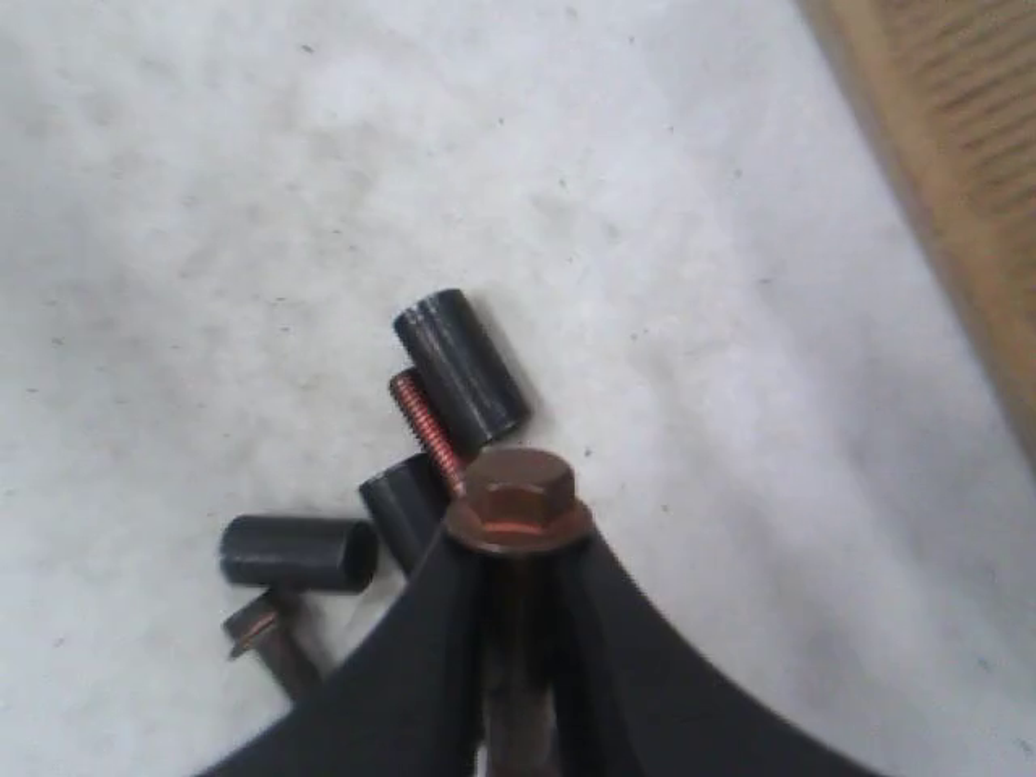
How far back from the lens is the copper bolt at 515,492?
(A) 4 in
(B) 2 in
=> A
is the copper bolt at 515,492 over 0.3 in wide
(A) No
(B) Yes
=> B
